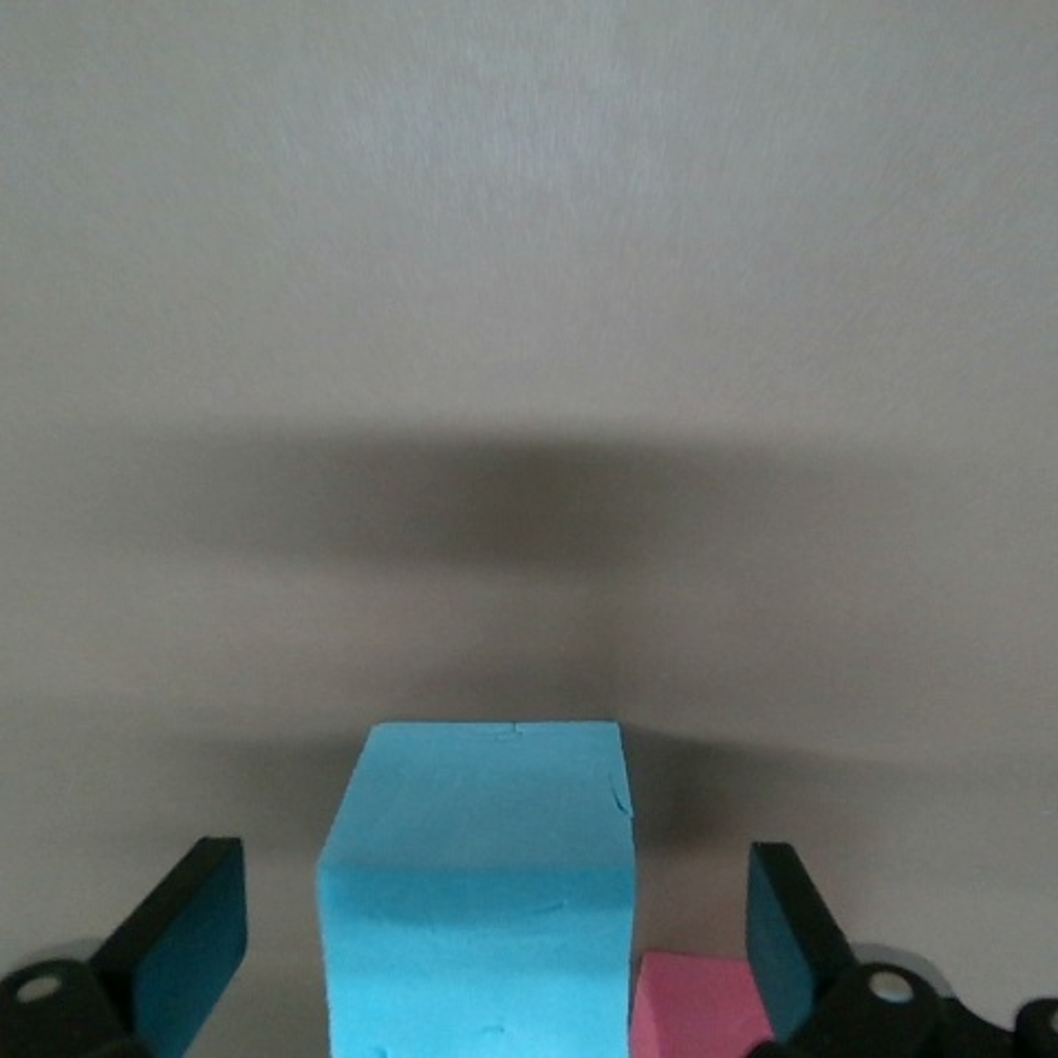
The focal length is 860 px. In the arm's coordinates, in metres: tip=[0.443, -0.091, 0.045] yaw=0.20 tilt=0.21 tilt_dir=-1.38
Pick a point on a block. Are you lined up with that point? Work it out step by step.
Block: at (474, 876)
Where the gripper would land: (499, 861)
Gap right in the picture ≈ -0.005 m
Gap up in the picture ≈ 0.001 m
Picture right, in the arm's axes = (cos(yaw), sin(yaw)) = (cos(0.20), sin(0.20)) = (0.980, 0.199)
Picture up, in the arm's axes = (-sin(yaw), cos(yaw)) = (-0.199, 0.980)
Move = gap right × picture right + gap up × picture up = -0.005 × (0.980, 0.199) + 0.001 × (-0.199, 0.980) = (-0.005, 0.000) m
Goal = tip + move = (0.443, -0.091) + (-0.005, 0.000) = (0.438, -0.091) m
Distance to move = √((-0.005)² + 0.000²) = 0.005 m
Lined up (within 0.02 m)? 0.005 < 0.02, so yes
